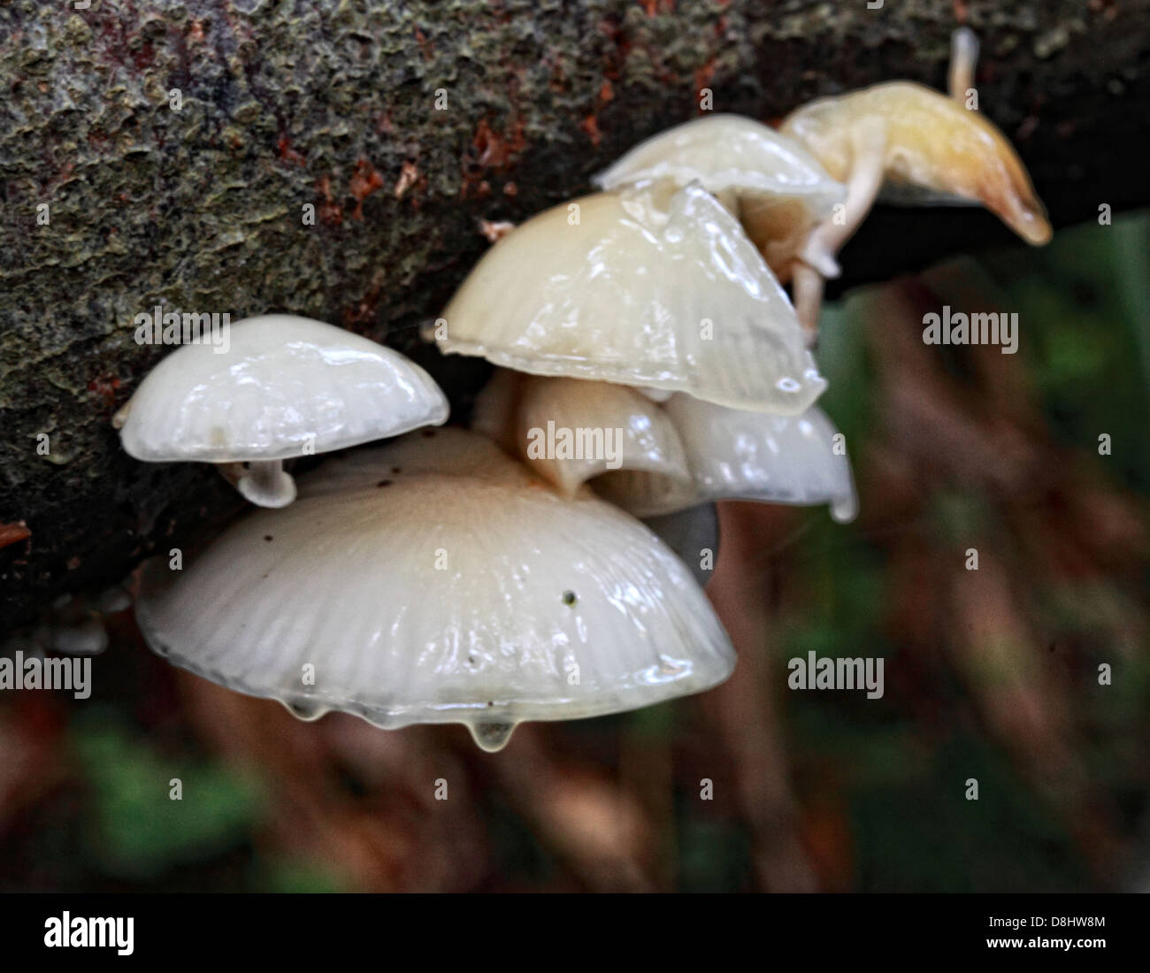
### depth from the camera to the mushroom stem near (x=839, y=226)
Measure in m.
About 0.186 m.

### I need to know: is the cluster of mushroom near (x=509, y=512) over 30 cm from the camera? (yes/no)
No.

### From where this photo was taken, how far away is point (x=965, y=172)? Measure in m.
0.188 m, roughly.

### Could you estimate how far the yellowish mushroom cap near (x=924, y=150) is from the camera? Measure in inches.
Looks like 7.4 in.

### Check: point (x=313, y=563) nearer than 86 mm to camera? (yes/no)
No.

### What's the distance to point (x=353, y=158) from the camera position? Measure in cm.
It's 16.7 cm away.

